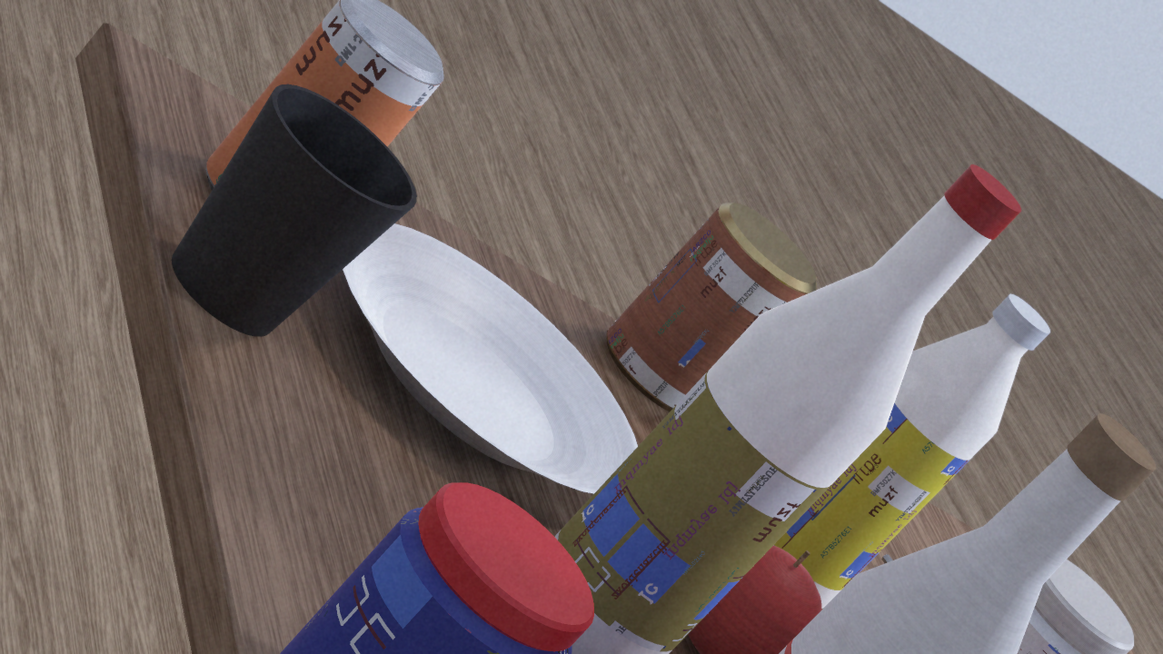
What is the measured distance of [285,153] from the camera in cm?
141.8

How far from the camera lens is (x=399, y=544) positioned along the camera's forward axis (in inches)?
46.55

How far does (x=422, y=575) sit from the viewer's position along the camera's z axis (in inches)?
46.03

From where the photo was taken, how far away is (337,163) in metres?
1.495

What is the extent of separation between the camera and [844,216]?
518.9cm

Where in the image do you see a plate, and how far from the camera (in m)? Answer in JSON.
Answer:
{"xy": [488, 361], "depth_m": 1.638}

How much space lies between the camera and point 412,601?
3.834ft

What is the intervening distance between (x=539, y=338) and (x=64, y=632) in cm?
97.6

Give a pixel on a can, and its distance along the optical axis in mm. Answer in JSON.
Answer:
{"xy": [706, 302], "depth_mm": 1748}

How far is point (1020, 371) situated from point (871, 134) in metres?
0.733

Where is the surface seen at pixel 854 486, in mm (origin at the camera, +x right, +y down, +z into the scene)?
(148, 87, 1667)

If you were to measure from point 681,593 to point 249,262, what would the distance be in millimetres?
257

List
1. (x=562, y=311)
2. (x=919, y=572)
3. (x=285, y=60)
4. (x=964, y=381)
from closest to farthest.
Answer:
(x=919, y=572)
(x=964, y=381)
(x=562, y=311)
(x=285, y=60)

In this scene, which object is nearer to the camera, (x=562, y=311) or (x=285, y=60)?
(x=562, y=311)

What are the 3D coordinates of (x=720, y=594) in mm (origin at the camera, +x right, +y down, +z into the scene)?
(63, 122, 1402)

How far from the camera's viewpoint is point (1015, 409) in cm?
500.7

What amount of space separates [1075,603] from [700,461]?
0.794ft

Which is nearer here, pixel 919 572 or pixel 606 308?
pixel 919 572

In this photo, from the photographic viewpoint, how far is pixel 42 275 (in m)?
2.991
